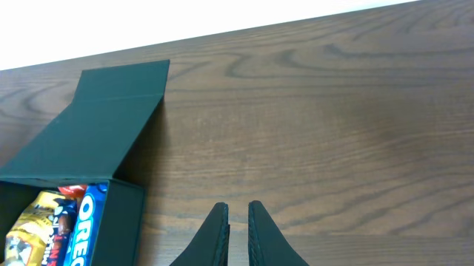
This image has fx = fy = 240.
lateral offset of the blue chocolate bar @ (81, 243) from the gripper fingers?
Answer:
Left: 17.9 cm.
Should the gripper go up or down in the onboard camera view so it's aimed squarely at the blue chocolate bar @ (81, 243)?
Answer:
Down.
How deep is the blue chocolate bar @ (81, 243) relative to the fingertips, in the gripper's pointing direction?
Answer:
12.5 cm.
